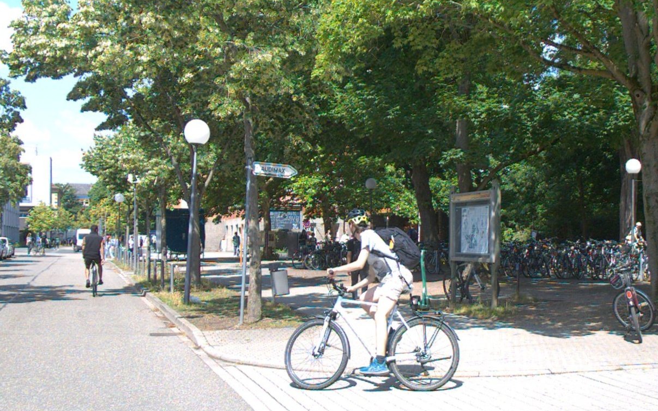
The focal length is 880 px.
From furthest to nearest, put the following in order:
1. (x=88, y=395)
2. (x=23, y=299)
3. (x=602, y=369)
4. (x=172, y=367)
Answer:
1. (x=23, y=299)
2. (x=172, y=367)
3. (x=602, y=369)
4. (x=88, y=395)

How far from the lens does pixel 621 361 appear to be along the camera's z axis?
960cm

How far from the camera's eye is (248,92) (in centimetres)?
1431

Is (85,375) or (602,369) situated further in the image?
(85,375)

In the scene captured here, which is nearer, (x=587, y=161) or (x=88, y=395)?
(x=88, y=395)

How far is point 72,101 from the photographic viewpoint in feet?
82.6

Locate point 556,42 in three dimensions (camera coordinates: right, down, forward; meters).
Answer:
(3.63, -2.47, 13.98)

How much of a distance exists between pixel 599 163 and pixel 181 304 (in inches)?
1144

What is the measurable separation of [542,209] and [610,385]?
1814 inches

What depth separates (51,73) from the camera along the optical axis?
73.9 feet

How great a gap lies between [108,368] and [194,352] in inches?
76.2

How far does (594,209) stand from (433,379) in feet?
147

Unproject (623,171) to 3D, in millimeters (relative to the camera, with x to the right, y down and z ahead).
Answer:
(13074, -1438, 38582)

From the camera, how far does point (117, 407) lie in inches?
318

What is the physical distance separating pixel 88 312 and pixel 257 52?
318 inches

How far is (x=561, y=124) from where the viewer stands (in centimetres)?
2086

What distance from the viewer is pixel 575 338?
38.9ft

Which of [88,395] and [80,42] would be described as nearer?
[88,395]

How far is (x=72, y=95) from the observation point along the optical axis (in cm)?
2499

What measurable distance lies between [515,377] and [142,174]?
26.2 metres

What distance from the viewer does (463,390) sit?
28.3 feet

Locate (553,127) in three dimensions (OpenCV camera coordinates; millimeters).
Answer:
(5457, -1815, 21208)

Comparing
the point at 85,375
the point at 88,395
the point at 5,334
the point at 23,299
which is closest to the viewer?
the point at 88,395
